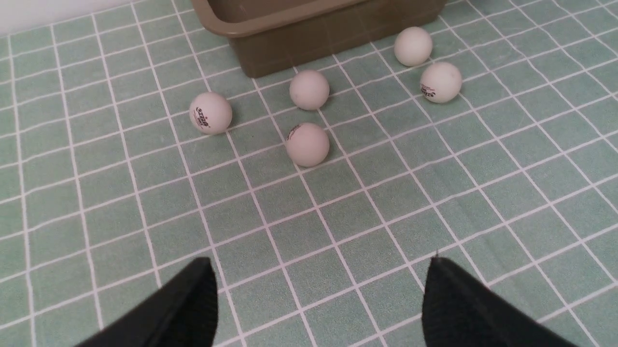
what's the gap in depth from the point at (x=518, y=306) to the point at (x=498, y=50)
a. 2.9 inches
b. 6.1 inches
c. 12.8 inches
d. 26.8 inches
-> b
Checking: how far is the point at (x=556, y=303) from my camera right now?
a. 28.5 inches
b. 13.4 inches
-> b
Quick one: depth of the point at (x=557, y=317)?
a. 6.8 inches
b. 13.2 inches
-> b
